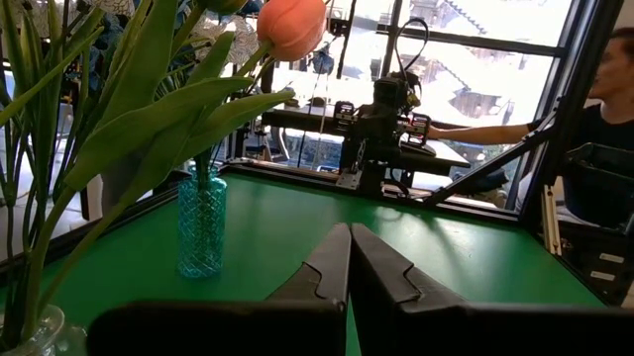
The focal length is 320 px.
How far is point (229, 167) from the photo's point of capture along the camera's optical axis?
33.04 inches

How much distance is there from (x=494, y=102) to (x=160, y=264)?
145.28 inches

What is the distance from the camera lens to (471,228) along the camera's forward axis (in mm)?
691

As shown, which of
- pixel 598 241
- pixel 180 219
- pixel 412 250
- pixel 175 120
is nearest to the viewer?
pixel 175 120

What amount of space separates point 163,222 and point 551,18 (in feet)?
12.340

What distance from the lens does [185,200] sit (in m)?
0.378

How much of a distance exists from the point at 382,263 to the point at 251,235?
0.476 metres

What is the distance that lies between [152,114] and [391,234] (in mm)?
512

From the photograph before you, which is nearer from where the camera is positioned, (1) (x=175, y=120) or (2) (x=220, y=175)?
(1) (x=175, y=120)

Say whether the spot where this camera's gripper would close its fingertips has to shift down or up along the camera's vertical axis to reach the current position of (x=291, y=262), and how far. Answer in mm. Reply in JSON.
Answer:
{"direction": "down", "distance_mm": 98}

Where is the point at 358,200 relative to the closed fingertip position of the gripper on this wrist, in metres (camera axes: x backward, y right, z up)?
(-0.666, 0.082, -0.025)

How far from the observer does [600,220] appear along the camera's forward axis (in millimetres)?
745

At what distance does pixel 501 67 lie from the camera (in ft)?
10.632

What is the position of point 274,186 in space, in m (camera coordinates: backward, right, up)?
(-0.789, -0.110, -0.011)

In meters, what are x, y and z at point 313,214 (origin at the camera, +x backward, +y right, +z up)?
(-0.655, -0.013, -0.066)

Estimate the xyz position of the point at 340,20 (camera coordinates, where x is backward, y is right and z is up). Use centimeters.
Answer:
(-111.8, 7.1, 56.6)

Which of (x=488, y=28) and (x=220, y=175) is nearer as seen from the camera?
(x=220, y=175)

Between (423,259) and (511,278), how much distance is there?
14.0 cm

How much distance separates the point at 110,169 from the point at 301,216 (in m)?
0.468

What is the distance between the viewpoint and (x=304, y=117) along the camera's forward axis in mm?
1151

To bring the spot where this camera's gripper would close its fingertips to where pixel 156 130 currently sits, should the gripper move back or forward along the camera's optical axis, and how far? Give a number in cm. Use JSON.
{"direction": "forward", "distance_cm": 5.9}

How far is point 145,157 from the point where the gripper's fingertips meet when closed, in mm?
127

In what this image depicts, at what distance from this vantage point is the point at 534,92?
3208 mm

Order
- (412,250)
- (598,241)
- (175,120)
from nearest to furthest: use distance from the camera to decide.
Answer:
(175,120) → (412,250) → (598,241)

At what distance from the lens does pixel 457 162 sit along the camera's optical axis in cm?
110.0

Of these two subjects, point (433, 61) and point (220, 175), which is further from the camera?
point (433, 61)

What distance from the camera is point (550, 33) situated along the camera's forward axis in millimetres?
2979
